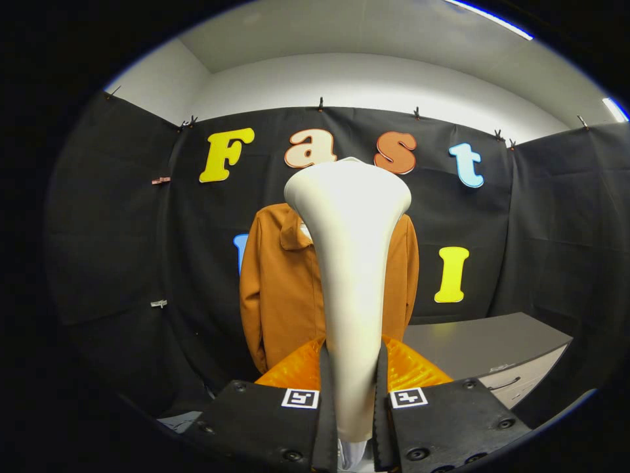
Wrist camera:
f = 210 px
<question>Which of the two, the spot at (342, 349) or the grey cabinet located at (489, 345), is further from the camera?</question>
<answer>the grey cabinet located at (489, 345)</answer>
<question>Which of the two, the brown jacket located at (282, 289) or the spot at (367, 301), is further from the camera?</question>
<answer>the brown jacket located at (282, 289)</answer>
<question>Which of the two, the white garment steamer located at (350, 263) or the spot at (426, 267), is further from the camera?</question>
<answer>the spot at (426, 267)</answer>
<question>distance from camera to the spot at (194, 235)?</question>
<answer>91.3 centimeters</answer>
<question>In this picture, how far from the camera is the spot at (374, 162)?</question>
<answer>87.3 centimeters</answer>
<question>Estimate depth: the spot at (493, 171).</question>
<answer>79.1 centimeters</answer>
<question>How far away from the viewer does the spot at (463, 250) sit?</question>
<answer>81.4 centimeters</answer>
